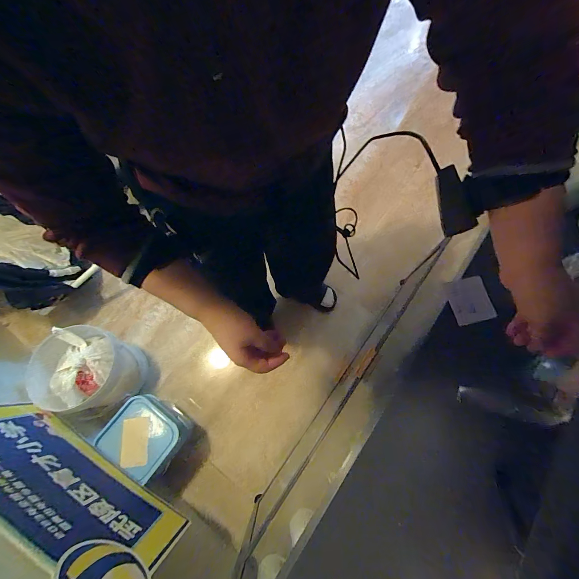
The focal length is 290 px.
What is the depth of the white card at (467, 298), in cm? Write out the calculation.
Edge pixels: (460, 279), (479, 323)
True span ≈ 7.4 cm
Apparent span = √((479 - 460)² + (323 - 279)²) = 48 px
Distance = focal length · true span / apparent span = 290 · 7.4 / 48 = 44.7 cm
